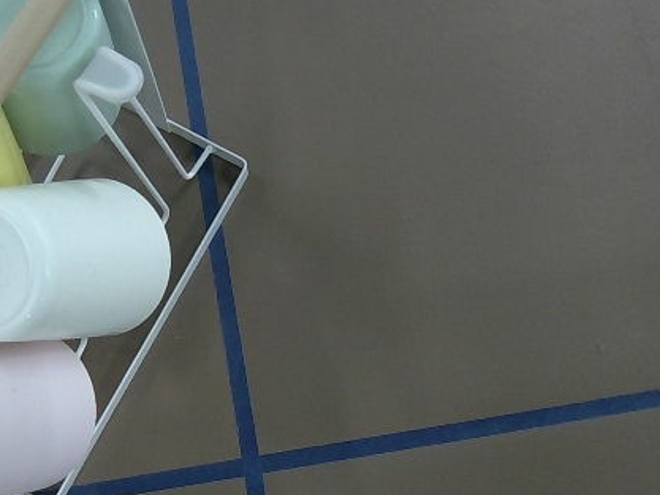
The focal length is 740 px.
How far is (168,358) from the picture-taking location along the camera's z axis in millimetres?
418

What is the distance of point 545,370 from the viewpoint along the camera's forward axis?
0.429 m

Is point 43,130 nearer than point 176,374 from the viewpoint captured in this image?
Yes

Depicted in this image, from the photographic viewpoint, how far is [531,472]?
0.414 m

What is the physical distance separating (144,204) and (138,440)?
148mm

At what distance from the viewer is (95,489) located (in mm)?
396

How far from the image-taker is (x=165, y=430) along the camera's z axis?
407 millimetres

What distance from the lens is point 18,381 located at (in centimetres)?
27.7

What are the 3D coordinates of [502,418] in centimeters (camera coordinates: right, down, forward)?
(9.7, 9.7, 42.1)

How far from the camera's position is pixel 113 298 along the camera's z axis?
303 mm

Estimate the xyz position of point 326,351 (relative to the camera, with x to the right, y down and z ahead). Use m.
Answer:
(-0.002, 0.061, 0.425)

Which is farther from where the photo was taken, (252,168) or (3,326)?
(252,168)

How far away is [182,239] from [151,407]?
10.1 centimetres

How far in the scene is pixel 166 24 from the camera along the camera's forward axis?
18.63 inches

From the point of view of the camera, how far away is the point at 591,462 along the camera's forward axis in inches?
16.43

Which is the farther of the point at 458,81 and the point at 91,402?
the point at 458,81

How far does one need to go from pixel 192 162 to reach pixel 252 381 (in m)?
0.139

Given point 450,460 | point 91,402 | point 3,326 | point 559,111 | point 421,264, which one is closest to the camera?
point 3,326

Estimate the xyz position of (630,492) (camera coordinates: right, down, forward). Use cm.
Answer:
(16.6, 13.6, 41.4)

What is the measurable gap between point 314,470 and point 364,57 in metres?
0.254

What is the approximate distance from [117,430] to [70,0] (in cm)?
23.4

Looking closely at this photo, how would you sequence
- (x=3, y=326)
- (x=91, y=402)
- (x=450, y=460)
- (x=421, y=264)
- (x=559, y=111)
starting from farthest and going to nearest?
(x=559, y=111)
(x=421, y=264)
(x=450, y=460)
(x=91, y=402)
(x=3, y=326)

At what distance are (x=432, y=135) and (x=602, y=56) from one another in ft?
0.388
